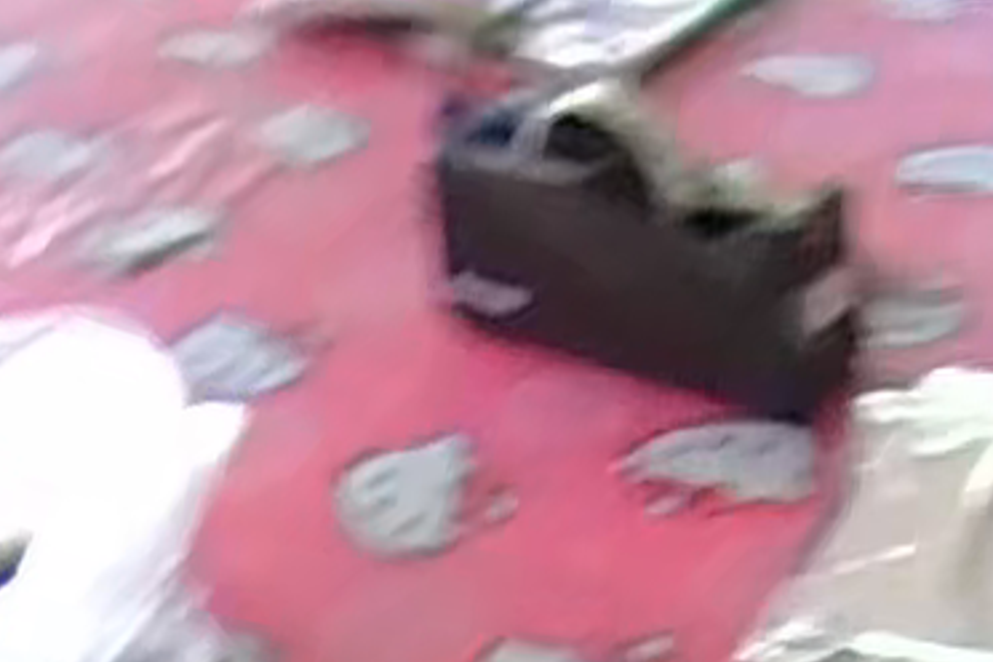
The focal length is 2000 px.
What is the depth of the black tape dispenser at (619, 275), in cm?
90.1
